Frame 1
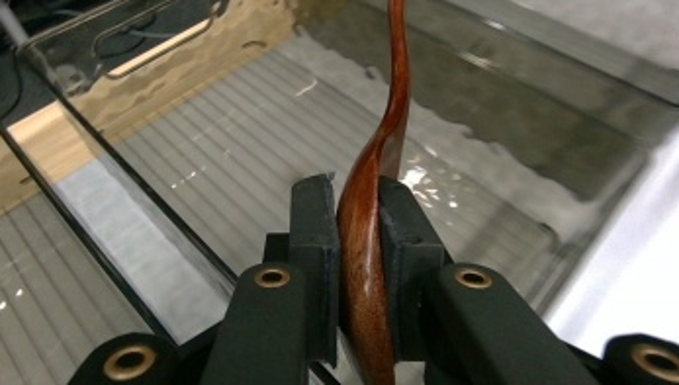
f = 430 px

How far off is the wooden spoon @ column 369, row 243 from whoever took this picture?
It's roughly 8.7 centimeters from the lens.
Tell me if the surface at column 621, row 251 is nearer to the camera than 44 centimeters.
yes
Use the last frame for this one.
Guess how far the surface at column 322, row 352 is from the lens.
About 8.0 centimeters.
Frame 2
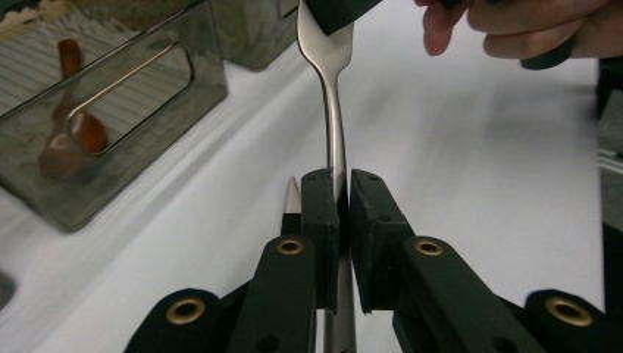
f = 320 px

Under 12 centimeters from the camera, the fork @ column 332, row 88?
no
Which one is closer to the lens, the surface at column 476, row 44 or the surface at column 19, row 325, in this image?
I'd say the surface at column 19, row 325.
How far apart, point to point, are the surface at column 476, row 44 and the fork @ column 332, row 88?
I get 23.0 centimeters.
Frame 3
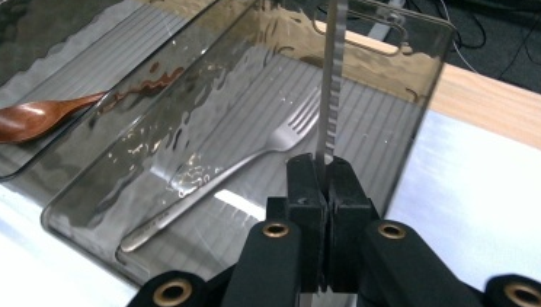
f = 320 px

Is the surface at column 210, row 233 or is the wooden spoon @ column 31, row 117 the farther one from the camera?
The more distant is the wooden spoon @ column 31, row 117.
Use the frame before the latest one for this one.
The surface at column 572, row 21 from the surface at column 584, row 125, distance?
I get 13.3 centimeters.
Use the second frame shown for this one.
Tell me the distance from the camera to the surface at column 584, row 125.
24.2 centimeters or so.
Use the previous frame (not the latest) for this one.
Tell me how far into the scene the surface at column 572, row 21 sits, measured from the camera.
It's 14.7 centimeters away.
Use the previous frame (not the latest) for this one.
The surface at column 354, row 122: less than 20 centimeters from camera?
no
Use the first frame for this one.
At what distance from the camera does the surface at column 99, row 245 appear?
The camera is 22.5 centimeters from the surface at column 99, row 245.
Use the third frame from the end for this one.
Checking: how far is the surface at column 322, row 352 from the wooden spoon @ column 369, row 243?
Around 2.3 centimeters, point to point.
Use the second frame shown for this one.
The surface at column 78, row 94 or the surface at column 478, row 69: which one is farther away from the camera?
The surface at column 478, row 69 lies farther out.
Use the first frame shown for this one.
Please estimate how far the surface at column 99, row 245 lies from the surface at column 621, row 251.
28.1 centimeters
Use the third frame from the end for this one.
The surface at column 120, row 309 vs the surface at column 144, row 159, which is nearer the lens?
The surface at column 120, row 309 is closest.
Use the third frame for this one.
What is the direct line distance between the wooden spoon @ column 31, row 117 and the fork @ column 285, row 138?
21.4 centimeters or so.
